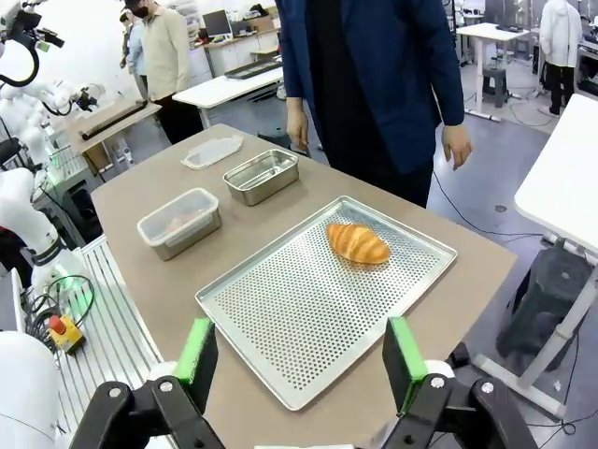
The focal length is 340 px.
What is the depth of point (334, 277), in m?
0.615
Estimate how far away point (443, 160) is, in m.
2.488
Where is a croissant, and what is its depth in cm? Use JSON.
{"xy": [353, 242], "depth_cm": 61.3}
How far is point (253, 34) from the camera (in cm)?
317.7
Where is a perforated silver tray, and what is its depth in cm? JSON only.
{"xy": [300, 311], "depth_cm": 57.0}
